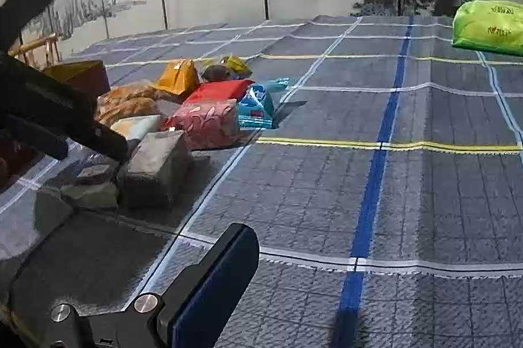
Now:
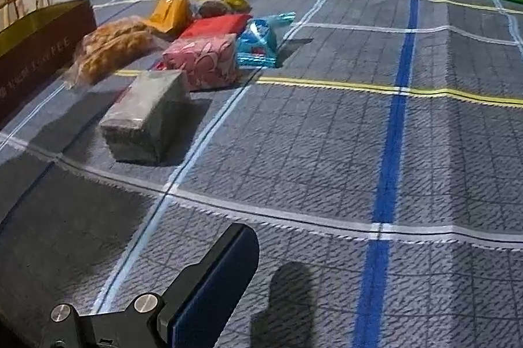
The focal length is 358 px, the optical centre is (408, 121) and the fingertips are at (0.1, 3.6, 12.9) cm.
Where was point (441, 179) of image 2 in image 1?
[411, 221]
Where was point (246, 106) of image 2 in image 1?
[246, 162]
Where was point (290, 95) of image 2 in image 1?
[285, 153]
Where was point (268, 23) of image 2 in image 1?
[265, 88]
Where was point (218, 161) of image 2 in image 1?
[222, 209]
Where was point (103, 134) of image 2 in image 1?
[120, 184]
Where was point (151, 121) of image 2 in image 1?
[162, 173]
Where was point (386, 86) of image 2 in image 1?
[369, 142]
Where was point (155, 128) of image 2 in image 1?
[166, 179]
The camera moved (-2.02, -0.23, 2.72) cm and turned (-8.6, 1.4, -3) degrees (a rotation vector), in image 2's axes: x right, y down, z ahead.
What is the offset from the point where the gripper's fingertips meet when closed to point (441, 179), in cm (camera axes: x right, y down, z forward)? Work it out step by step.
Same point in image 1: (411, 221)
Lens distortion: small
With the camera's turn undone = (411, 221) rotated by (8.6, -1.4, 3) degrees = (399, 165)
Parallax in x = 399 − 441 = -42 px
Pixels from centre = 399 − 408 = -9 px
Depth = (focal length × move right − pixels from centre × move ahead) / parallax = (358 × (-2.02) − (-9) × 2.72) / (-42) = (-723.16 − (-24.48)) / (-42) = -698.68 / (-42) = 16.6 cm
Right of the camera = (x − centre x) × depth / focal length = (441 − 408) × 16.6 / 358 = 1.5 cm
Down from the camera = (y − centre y) × depth / focal length = (179 − 121) × 16.6 / 358 = 2.7 cm
From the fingertips = (right, down, depth) − fingertips = (1.5, 2.7, 16.6) − (0.1, 3.6, 12.9) = (1.4, -0.9, 3.7) cm
Would the fingertips close on that exact spot? no
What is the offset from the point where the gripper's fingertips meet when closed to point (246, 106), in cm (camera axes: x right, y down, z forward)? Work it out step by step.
Same point in image 1: (246, 162)
Lens distortion: too large to triangulate
Depth by eye ≈ 20.3 cm
Right of the camera ≈ -9.9 cm
Down from the camera ≈ -0.9 cm
From the fingertips = (right, down, depth) − fingertips = (-9.9, -0.9, 20.3) − (0.1, 3.6, 12.9) = (-10.0, -4.5, 7.4) cm
Would the fingertips close on that exact spot? no
